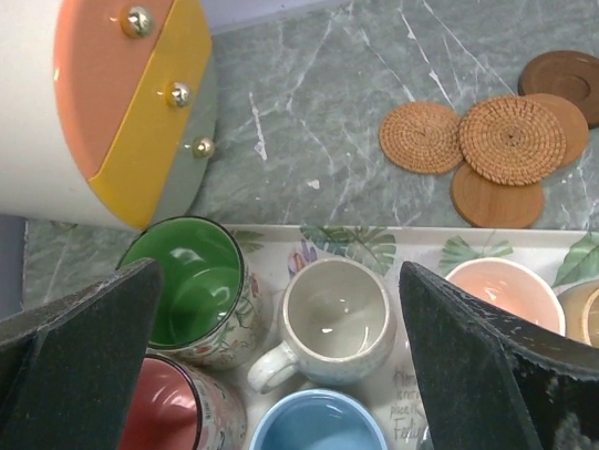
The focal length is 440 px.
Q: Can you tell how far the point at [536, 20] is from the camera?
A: The point at [536, 20] sits about 550 mm away.
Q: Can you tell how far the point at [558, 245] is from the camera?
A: The point at [558, 245] sits about 413 mm away.
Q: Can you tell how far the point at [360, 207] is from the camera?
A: The point at [360, 207] sits about 455 mm away.
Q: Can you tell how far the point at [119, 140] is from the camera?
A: The point at [119, 140] sits about 303 mm away.
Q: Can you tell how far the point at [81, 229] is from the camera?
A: The point at [81, 229] sits about 472 mm away.
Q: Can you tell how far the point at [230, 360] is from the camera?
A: The point at [230, 360] sits about 361 mm away.
